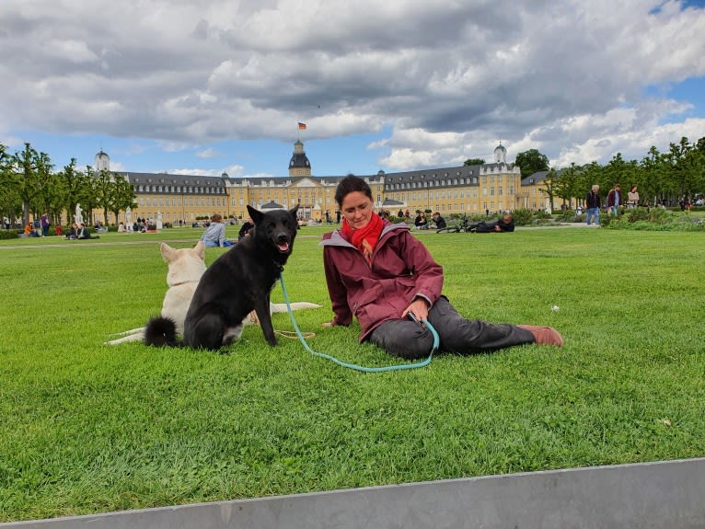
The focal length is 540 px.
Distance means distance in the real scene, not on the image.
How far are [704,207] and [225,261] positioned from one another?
2632 inches

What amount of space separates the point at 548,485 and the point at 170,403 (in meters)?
2.31

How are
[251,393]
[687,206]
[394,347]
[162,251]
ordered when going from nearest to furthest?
1. [251,393]
2. [394,347]
3. [162,251]
4. [687,206]

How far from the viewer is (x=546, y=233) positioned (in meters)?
23.4

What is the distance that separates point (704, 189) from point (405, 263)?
2786 inches

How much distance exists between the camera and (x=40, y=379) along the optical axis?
4.00m

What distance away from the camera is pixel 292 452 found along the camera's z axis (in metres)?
2.69

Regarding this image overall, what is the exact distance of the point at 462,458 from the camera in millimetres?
2521

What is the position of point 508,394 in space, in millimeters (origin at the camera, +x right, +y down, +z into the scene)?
(971, 808, 3332)

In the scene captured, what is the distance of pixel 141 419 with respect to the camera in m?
3.16

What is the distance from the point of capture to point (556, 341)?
4.42 m

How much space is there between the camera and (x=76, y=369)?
13.9ft

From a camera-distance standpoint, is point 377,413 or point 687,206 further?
point 687,206

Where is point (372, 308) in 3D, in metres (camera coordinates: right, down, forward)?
(0.17, 0.37, 4.54)

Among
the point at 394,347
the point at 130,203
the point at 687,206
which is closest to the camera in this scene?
the point at 394,347

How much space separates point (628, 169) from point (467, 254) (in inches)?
2484

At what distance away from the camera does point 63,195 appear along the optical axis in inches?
2279

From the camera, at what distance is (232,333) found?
16.3ft

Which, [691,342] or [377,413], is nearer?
[377,413]

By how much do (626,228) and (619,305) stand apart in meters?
20.1

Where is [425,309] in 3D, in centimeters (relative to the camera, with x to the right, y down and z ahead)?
(58, 36, 425)

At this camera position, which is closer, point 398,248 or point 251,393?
point 251,393

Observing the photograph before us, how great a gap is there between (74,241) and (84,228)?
3261mm
